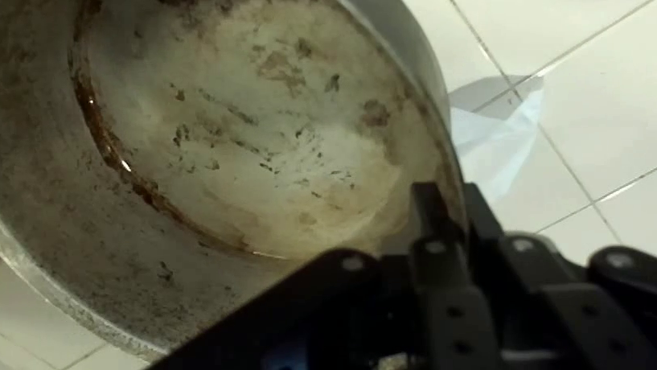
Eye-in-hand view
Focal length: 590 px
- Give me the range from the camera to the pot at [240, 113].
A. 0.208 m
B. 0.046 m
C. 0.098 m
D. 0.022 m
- A.
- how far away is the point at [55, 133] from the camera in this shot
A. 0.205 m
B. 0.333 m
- A.
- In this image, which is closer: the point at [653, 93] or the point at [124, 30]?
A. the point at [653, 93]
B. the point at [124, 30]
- B.
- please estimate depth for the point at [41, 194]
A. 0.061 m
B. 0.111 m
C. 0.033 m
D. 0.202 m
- D.
